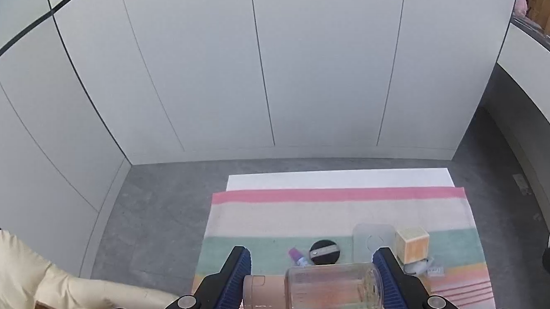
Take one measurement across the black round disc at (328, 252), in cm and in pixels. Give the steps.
Actual size ≈ 5.8 cm
Edge pixels: (308, 252), (340, 252)
Apparent size = 340 - 308 = 32 px
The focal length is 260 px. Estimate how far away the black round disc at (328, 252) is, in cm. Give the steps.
Distance = focal length * actual size / apparent size = 260 * 5.8 / 32 = 47.1 cm
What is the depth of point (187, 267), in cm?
91.2
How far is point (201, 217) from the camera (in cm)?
104.7
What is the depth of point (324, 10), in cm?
65.1
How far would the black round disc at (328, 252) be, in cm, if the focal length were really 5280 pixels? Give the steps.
Distance = focal length * actual size / apparent size = 5280 * 5.8 / 32 = 957.0 cm
